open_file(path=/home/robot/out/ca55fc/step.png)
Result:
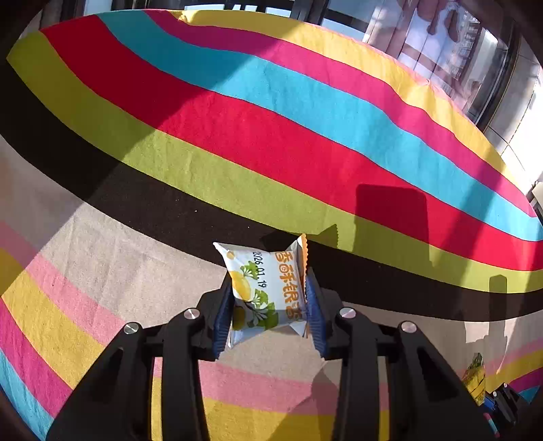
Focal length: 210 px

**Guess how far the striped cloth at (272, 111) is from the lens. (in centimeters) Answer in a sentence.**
The estimated depth of the striped cloth at (272, 111) from the camera is 18.7cm.

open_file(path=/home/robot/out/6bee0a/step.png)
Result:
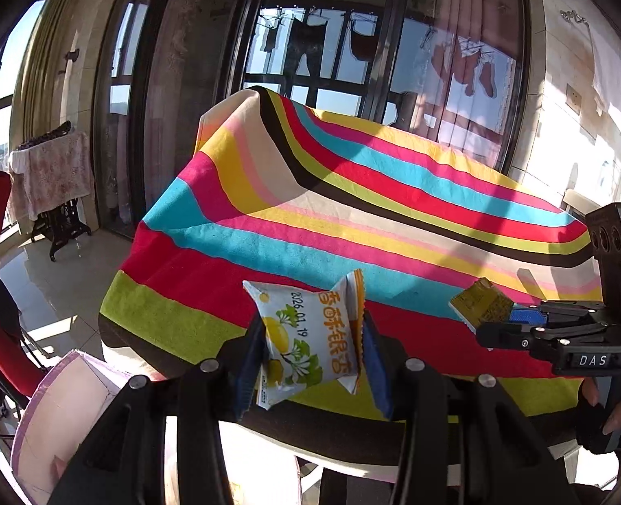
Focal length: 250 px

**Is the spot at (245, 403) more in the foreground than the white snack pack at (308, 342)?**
Yes.

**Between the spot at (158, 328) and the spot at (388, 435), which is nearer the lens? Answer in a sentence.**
In this photo, of the spot at (388, 435) and the spot at (158, 328), the one closer to the camera is the spot at (388, 435).

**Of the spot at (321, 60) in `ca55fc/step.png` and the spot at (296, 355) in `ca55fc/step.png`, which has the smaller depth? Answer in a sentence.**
Looking at the spot at (321, 60) in `ca55fc/step.png` and the spot at (296, 355) in `ca55fc/step.png`, the camera sits closer to the spot at (296, 355) in `ca55fc/step.png`.

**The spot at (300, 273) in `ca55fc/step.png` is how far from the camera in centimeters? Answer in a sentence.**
Relative to the camera, the spot at (300, 273) in `ca55fc/step.png` sits at a depth of 11.2cm.

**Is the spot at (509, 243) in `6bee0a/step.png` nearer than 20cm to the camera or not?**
No.

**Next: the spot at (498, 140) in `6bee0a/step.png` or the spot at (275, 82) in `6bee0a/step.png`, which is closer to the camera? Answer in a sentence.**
Checking the spot at (498, 140) in `6bee0a/step.png` against the spot at (275, 82) in `6bee0a/step.png`, the one with less depth is the spot at (498, 140) in `6bee0a/step.png`.

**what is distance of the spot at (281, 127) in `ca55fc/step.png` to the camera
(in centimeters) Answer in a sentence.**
The depth of the spot at (281, 127) in `ca55fc/step.png` is 18.8cm.

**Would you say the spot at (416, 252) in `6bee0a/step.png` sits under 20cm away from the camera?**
No.

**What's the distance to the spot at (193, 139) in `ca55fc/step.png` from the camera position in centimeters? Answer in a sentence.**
The spot at (193, 139) in `ca55fc/step.png` appears at a camera distance of 16.9cm.

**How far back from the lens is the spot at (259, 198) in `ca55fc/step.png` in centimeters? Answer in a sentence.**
The estimated depth of the spot at (259, 198) in `ca55fc/step.png` from the camera is 17.0cm.

